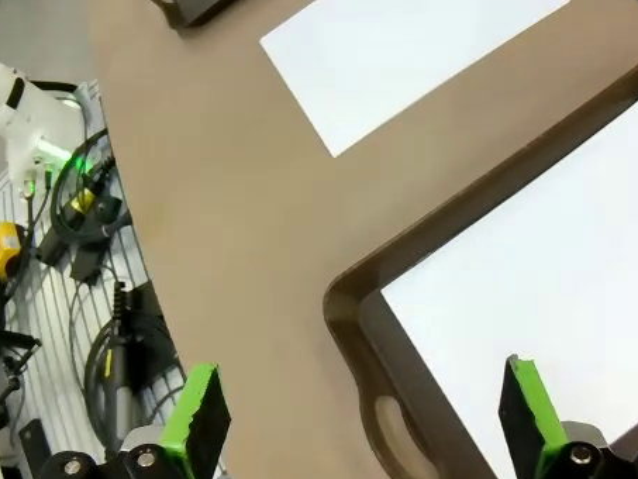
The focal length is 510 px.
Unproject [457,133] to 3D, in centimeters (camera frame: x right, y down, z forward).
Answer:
(12.7, -9.8, 45.2)

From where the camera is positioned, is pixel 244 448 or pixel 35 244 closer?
pixel 244 448

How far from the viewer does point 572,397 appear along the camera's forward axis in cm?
34.1

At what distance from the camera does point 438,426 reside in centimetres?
37.7

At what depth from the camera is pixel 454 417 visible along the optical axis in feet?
1.23

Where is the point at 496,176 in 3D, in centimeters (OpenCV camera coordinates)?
(14.4, -5.1, 39.6)

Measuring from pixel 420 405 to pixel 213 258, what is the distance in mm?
257

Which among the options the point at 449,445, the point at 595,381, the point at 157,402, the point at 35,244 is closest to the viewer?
the point at 595,381

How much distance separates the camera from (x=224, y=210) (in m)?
0.53

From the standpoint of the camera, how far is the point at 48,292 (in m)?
0.83

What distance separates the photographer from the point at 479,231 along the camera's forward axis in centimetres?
41.1

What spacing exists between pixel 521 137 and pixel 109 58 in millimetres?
631

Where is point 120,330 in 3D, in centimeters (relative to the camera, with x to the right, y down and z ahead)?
(-28.5, 13.1, 68.7)

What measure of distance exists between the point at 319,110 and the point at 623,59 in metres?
0.32

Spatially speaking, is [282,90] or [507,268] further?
[282,90]

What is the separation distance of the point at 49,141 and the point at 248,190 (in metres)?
0.53

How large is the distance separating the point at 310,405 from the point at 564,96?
0.36 m

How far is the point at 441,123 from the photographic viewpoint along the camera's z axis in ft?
1.51

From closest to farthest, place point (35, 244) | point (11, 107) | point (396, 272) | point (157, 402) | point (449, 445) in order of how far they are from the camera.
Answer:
point (449, 445) < point (396, 272) < point (157, 402) < point (11, 107) < point (35, 244)

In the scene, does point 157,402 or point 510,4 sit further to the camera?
point 157,402

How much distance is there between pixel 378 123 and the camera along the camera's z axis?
48.9cm

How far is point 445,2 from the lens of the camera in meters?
0.50

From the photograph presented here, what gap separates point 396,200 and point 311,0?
299 millimetres
